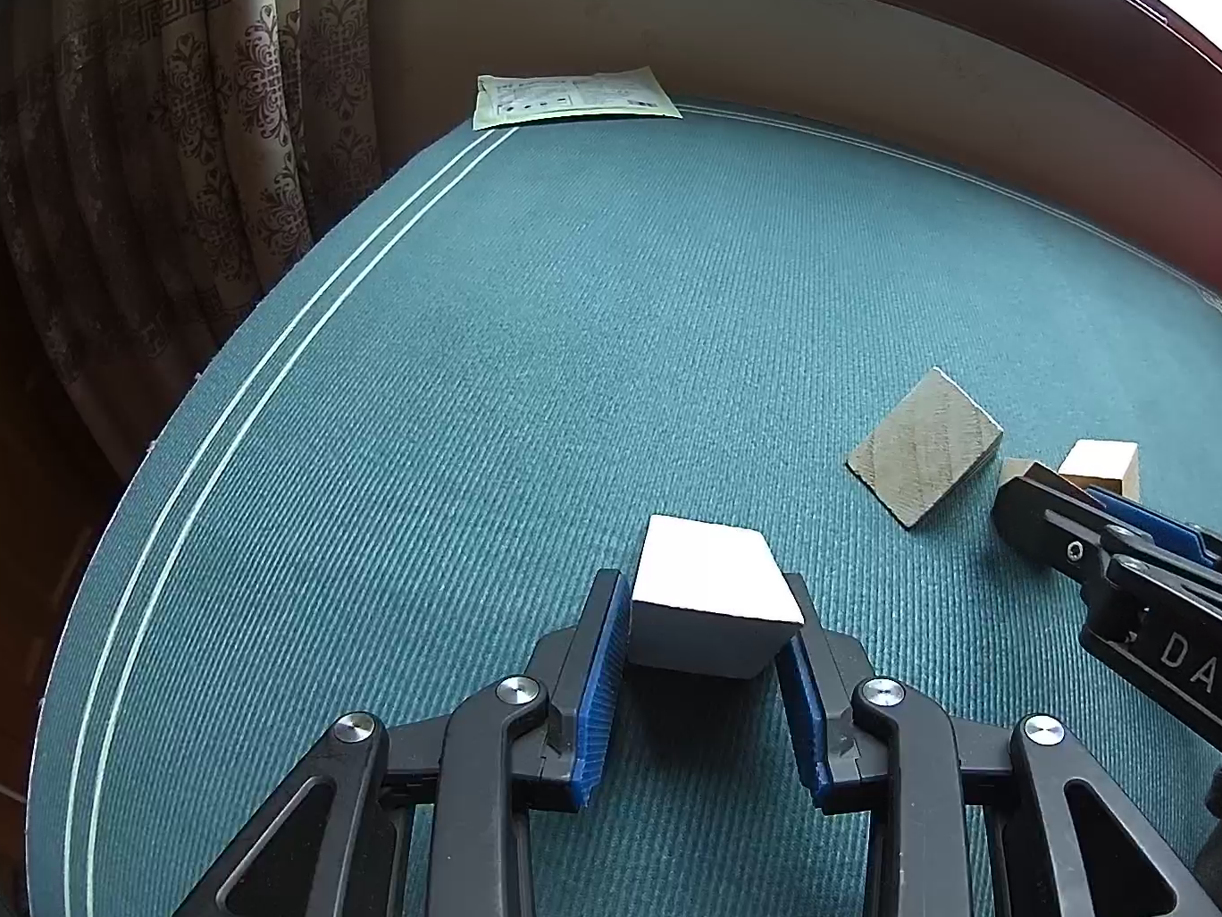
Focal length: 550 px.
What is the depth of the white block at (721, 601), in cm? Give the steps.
True size ≈ 3.1 cm
Endpoints: (632, 587), (801, 614)
Size in pixels = sqrt((801 - 632)^2 + (614 - 587)^2) = 171 px
Depth = focal length * true size / size in pixels = 550 * 3.1 / 171 = 10.0 cm
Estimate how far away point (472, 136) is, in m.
0.296
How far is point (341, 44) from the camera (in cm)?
35.3
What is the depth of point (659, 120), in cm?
33.8
